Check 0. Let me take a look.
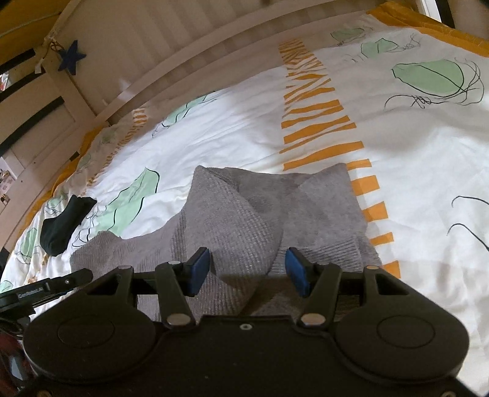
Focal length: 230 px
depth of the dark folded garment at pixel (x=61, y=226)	50.3 centimetres
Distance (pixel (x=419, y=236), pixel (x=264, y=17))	99.2 centimetres
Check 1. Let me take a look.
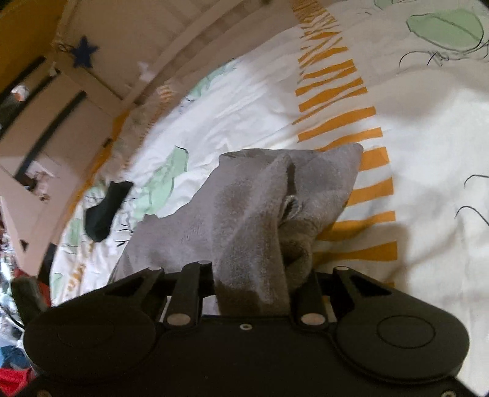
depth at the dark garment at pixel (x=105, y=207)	63.3 centimetres
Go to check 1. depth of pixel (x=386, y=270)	11.8 centimetres
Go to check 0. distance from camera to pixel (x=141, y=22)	78.1 centimetres
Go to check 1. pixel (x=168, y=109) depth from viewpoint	93.6 centimetres
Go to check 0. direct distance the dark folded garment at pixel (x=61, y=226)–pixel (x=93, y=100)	103.6 centimetres
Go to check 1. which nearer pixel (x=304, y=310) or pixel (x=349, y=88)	Pixel (x=304, y=310)
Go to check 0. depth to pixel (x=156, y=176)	46.3 centimetres
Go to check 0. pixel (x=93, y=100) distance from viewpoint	110.7 centimetres
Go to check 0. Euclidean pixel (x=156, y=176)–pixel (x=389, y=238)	44.8 centimetres
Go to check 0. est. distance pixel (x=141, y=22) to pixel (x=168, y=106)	51.2 centimetres
